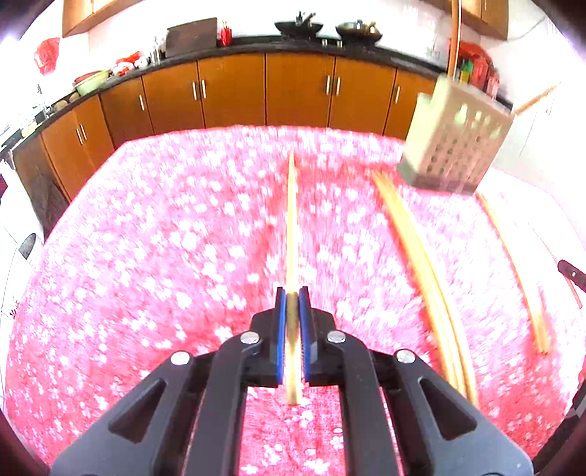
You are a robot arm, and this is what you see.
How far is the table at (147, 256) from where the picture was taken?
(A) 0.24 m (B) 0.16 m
B
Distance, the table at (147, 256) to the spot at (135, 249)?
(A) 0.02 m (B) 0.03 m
A
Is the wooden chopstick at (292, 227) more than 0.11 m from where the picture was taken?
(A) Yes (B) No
A
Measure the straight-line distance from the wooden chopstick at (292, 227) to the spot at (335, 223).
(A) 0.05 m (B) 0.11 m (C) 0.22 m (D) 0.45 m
A
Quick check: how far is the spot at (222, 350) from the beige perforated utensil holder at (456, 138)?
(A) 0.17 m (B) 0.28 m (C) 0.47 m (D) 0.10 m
B
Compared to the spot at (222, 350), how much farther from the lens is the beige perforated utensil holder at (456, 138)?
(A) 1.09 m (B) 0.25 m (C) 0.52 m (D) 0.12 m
D
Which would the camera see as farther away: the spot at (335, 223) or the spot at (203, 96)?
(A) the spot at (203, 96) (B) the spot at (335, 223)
A
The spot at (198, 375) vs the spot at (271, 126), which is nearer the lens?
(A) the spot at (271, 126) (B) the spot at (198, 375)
B
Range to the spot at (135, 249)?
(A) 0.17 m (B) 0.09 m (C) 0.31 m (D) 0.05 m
A
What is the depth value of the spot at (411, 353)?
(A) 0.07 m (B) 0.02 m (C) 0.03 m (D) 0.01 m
A
